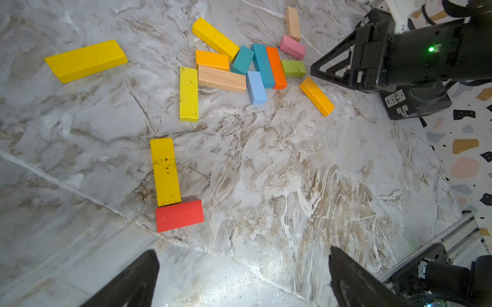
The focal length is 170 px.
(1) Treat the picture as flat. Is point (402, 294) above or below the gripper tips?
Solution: below
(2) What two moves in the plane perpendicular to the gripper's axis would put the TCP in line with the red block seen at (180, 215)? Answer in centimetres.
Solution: left by 8.4 cm, down by 7.9 cm
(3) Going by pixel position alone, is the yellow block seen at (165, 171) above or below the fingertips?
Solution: above
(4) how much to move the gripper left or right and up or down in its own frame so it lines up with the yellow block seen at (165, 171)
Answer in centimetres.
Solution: left by 10.8 cm, down by 3.4 cm
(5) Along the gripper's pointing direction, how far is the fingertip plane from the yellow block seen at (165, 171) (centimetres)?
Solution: approximately 14.6 cm
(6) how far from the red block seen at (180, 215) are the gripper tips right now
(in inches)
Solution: approximately 6.4 in
